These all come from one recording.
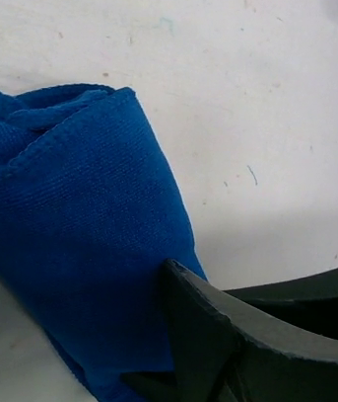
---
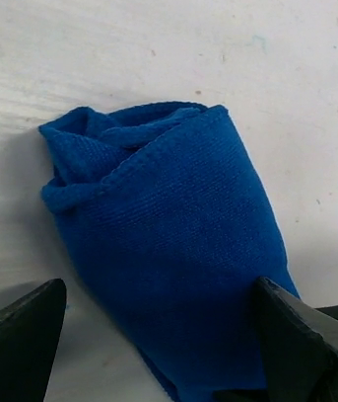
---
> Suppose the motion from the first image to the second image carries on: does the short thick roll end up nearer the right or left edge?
right
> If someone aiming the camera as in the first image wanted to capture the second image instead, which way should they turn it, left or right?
left
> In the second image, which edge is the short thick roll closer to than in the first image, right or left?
right
